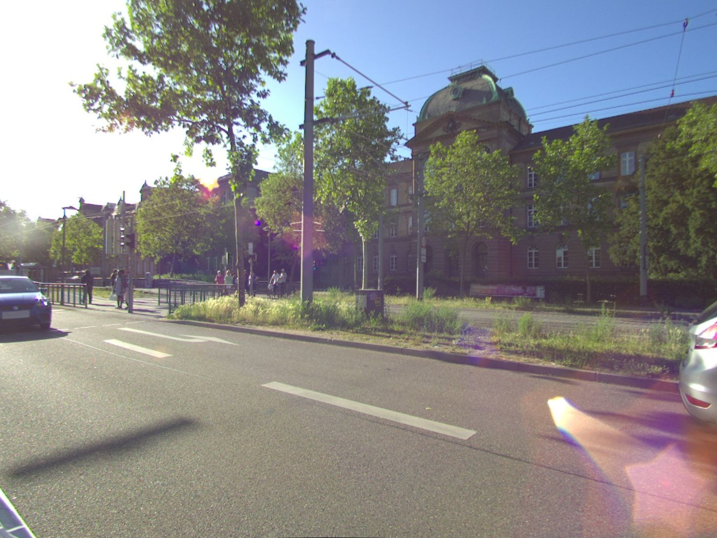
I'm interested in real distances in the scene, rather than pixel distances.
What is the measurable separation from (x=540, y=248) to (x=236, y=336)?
158ft

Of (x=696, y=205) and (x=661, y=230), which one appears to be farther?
(x=661, y=230)

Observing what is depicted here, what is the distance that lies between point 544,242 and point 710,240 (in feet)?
71.5

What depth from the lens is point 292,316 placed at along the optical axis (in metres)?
11.5

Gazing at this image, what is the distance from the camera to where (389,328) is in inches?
402

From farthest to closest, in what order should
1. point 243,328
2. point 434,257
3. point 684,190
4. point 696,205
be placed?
point 434,257 → point 684,190 → point 696,205 → point 243,328

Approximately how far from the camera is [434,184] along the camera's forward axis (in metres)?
31.3

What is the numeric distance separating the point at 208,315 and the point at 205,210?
136 ft

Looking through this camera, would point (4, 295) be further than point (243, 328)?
Yes

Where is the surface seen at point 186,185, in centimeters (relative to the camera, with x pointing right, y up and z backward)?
(-2243, 1056, -5716)

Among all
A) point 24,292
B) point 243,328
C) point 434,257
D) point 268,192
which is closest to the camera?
point 243,328

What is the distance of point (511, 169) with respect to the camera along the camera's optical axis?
30050mm

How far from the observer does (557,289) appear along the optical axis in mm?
28178

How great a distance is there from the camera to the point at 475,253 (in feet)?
177

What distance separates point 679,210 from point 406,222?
34.7m

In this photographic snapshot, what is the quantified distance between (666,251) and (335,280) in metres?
42.8

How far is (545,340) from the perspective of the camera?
8.51 metres

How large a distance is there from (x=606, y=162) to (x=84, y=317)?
89.4 feet

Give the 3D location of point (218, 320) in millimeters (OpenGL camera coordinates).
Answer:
(-3952, -1396, -12364)

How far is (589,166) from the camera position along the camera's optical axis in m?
25.0

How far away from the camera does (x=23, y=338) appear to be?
10.2 m

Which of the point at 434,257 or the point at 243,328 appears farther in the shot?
the point at 434,257

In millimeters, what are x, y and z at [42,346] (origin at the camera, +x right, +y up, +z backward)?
(-6576, -1563, -8947)
